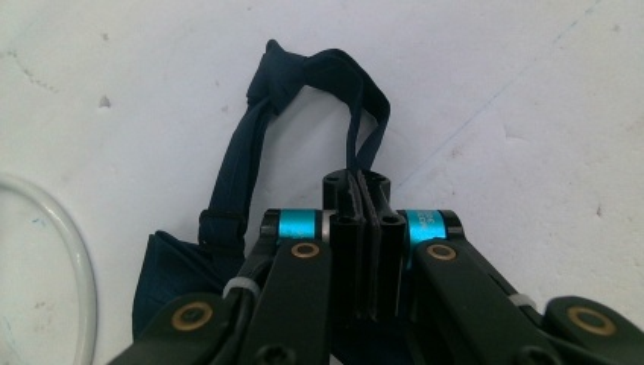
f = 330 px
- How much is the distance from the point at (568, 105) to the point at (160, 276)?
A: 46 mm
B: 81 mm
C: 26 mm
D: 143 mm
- D: 143 mm
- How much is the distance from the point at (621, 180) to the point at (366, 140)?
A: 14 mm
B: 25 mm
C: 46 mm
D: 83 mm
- D: 83 mm
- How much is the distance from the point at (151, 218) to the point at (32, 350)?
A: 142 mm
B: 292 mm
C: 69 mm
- C: 69 mm
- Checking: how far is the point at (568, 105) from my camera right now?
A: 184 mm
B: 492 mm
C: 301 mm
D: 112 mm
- D: 112 mm
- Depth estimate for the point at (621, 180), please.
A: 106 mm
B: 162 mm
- A: 106 mm
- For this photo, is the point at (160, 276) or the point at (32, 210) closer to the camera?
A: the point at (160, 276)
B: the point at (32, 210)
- A: the point at (160, 276)
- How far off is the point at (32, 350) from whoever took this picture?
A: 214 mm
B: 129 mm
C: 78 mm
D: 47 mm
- B: 129 mm
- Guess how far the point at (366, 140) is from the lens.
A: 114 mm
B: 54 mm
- A: 114 mm
